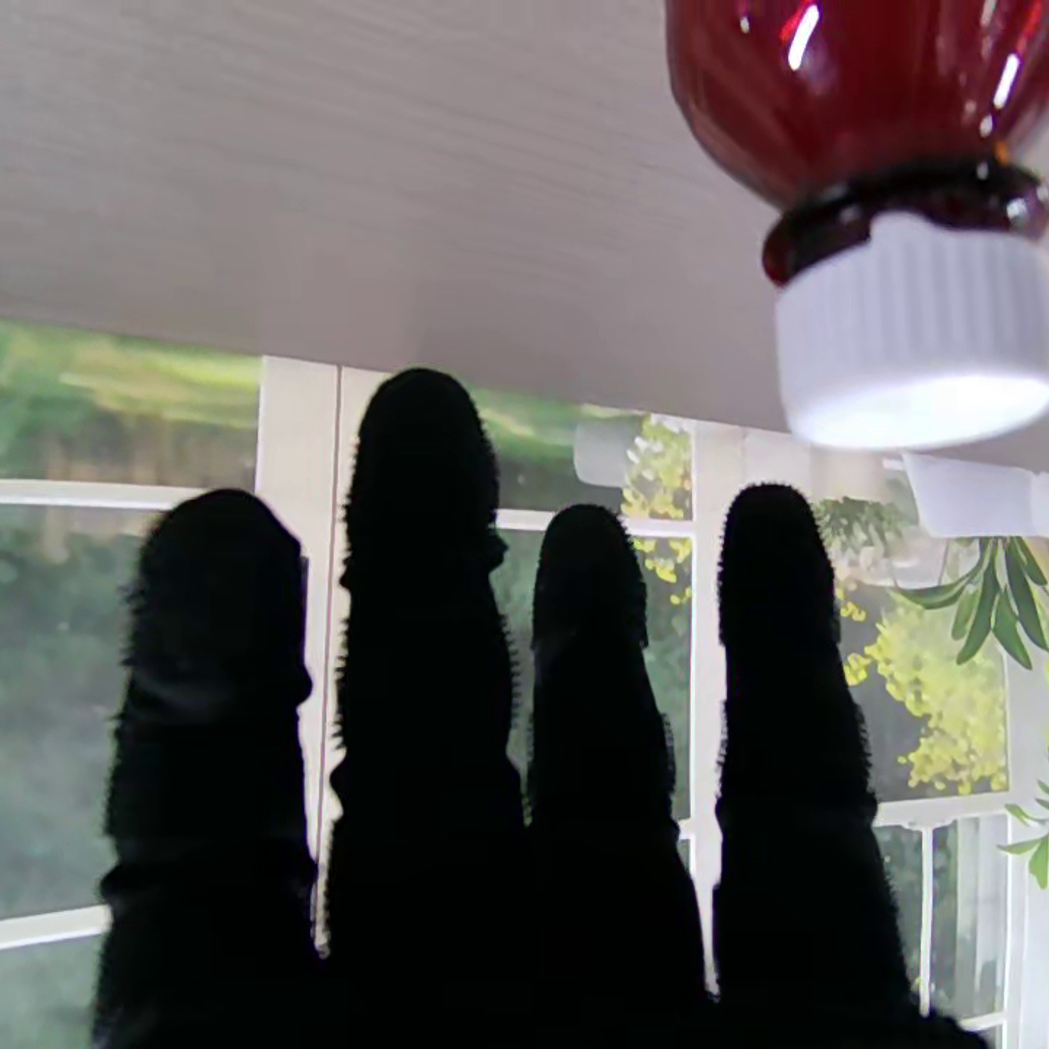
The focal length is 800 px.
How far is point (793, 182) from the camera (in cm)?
9.1
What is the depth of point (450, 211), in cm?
30.8
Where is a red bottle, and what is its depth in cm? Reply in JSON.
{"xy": [861, 104], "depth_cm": 8.3}
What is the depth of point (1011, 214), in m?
0.08
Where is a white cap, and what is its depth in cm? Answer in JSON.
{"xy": [914, 318], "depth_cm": 8.0}
